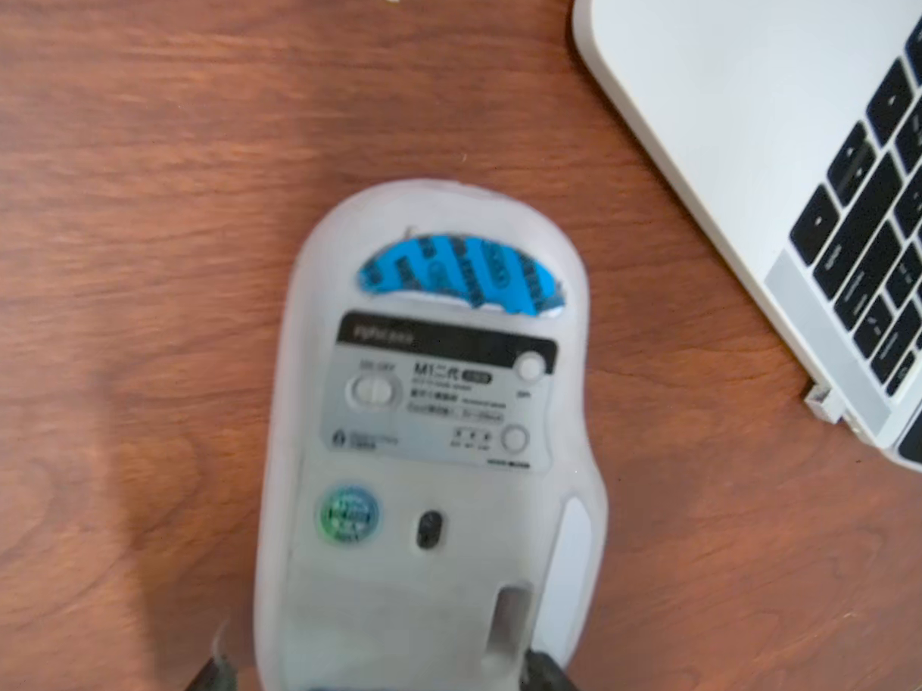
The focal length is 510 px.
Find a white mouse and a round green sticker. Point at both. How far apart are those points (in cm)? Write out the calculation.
White mouse: pixel (428, 487), depth ≈ 9.5 cm
Round green sticker: pixel (349, 515), depth ≈ 9.4 cm
Gap across the image ≈ 1.5 cm
Depth gap = 9.5 - 9.4 = 0.1 cm
Distance = √(gap across the image² + depth gap²) = √(1.5² + 0.1²) = 1.5 cm
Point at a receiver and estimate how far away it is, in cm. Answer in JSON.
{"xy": [822, 403], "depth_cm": 18.5}
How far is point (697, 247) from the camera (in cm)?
14.6
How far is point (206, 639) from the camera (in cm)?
11.8
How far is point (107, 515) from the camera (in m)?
0.102
